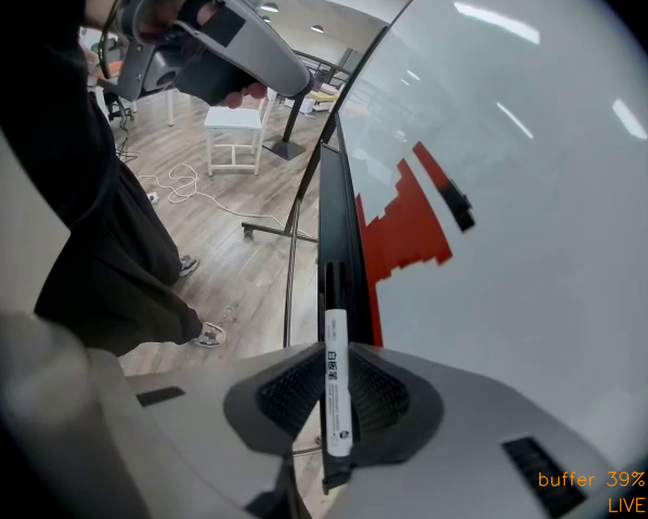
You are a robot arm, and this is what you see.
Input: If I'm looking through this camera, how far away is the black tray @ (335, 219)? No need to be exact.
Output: 190 millimeters.
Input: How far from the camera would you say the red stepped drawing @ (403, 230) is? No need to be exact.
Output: 125 millimeters.
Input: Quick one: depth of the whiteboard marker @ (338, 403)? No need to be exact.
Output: 99 millimeters.
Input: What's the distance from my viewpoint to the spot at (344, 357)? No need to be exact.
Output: 107 millimeters.
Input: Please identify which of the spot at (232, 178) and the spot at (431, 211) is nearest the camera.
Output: The spot at (431, 211).
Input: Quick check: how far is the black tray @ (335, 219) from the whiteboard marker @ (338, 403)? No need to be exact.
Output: 180 millimeters.
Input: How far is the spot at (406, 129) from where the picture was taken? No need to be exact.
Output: 133 millimeters.
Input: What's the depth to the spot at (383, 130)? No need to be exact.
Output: 177 millimeters.
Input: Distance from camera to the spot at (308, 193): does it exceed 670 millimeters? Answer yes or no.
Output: Yes.
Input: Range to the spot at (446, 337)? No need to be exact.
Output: 73 millimeters.
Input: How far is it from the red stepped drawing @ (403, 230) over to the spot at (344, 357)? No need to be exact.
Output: 109 millimeters.
